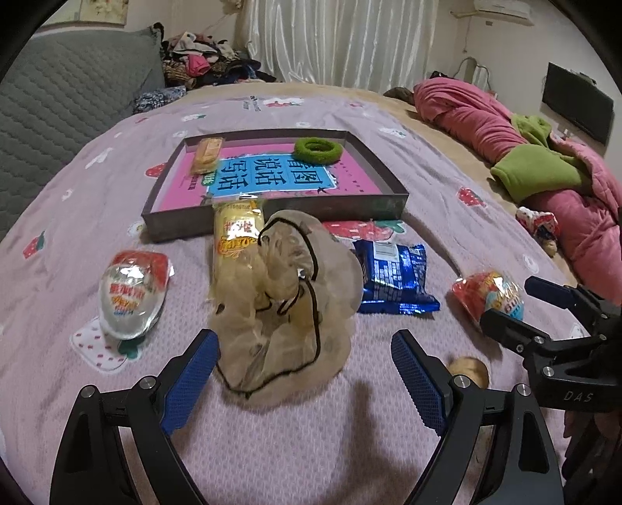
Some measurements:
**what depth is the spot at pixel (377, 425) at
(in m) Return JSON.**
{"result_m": 0.114}

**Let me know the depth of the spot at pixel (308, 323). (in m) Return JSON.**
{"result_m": 0.124}

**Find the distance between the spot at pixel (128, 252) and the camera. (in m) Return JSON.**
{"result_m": 0.139}

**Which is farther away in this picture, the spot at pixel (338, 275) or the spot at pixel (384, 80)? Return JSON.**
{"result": "spot at pixel (384, 80)"}

